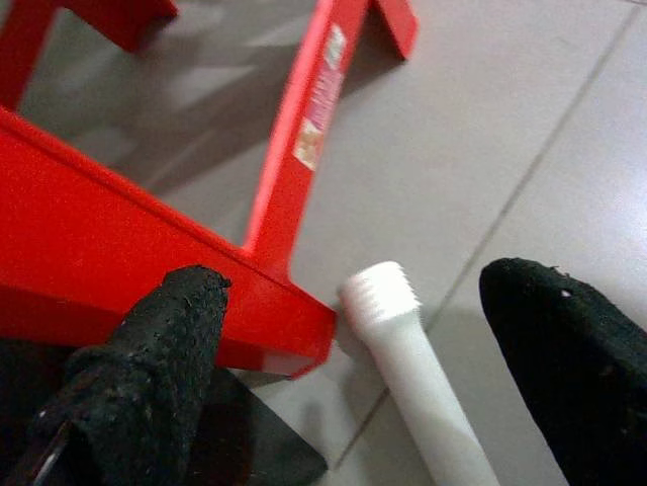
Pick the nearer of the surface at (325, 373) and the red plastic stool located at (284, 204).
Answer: red plastic stool located at (284, 204)
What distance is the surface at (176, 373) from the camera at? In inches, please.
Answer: 2.7
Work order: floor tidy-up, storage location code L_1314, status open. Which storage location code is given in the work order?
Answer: L_1314
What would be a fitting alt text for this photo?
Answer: A gripper's two dark fingers hover above a tiled floor where a pale rod-like object lies beside a piece of red furniture.
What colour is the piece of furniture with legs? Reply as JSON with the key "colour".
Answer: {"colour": "red"}
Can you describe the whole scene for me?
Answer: The view looks down at a light tiled floor with a dark grout line running across it. A glossy red piece of furniture with a sticker on it fills the upper left, and a white rod with a ridged, wider end lies next to it. Two rough black gripper fingers reach in from the lower left and the right.
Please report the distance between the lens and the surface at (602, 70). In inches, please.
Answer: 13.1
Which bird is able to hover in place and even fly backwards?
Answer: The hummingbird can hover in place and fly backwards.
